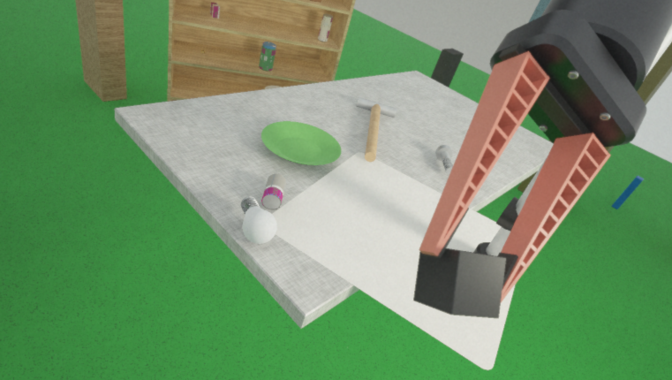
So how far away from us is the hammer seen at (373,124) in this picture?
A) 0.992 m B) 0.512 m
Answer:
A
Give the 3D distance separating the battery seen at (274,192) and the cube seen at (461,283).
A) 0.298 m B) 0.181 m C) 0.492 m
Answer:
C
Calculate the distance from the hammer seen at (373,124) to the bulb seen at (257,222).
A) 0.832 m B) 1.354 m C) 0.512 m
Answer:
C
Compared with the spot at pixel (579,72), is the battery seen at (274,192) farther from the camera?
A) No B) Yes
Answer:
B
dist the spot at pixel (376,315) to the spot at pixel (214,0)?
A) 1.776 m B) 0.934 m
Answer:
A
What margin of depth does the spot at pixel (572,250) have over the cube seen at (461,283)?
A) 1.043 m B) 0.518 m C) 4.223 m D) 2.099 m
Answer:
D
